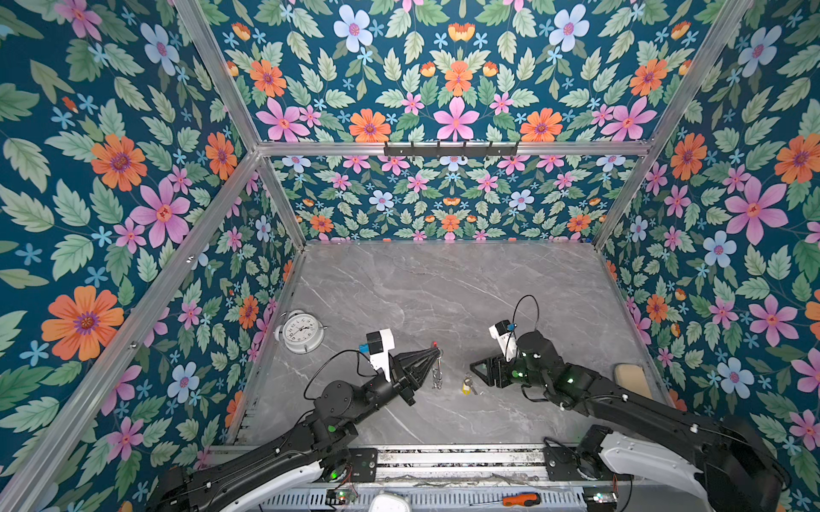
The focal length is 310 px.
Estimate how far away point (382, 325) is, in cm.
100.7
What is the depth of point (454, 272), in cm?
114.4
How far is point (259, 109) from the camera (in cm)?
87.3
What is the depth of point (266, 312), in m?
1.06
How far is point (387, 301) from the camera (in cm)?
106.3
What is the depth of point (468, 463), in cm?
76.6
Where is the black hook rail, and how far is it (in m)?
(412, 151), 0.940 m
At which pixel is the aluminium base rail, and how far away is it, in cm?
(506, 463), 76.6 cm
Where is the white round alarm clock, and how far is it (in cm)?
(301, 331), 94.5 cm
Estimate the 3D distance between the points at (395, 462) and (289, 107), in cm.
97.9
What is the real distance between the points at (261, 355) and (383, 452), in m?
0.50
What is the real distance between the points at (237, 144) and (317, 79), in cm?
30.5
